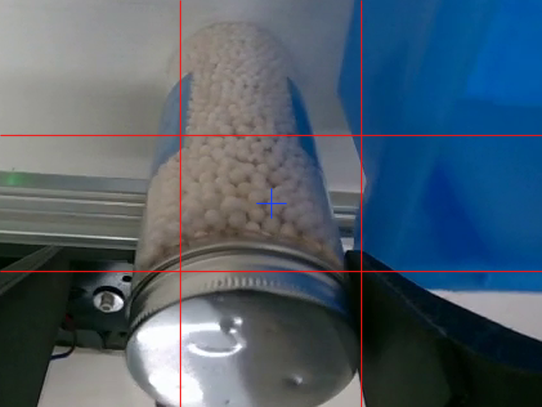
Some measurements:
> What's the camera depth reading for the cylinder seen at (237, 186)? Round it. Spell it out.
thirteen centimetres
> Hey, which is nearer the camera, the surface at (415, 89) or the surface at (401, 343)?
the surface at (401, 343)
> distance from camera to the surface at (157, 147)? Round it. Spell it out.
seventeen centimetres
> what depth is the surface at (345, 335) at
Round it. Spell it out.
twelve centimetres
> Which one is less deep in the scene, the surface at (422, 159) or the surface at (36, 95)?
the surface at (422, 159)
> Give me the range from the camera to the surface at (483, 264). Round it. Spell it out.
sixteen centimetres
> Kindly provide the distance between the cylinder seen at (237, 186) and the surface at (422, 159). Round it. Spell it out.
five centimetres
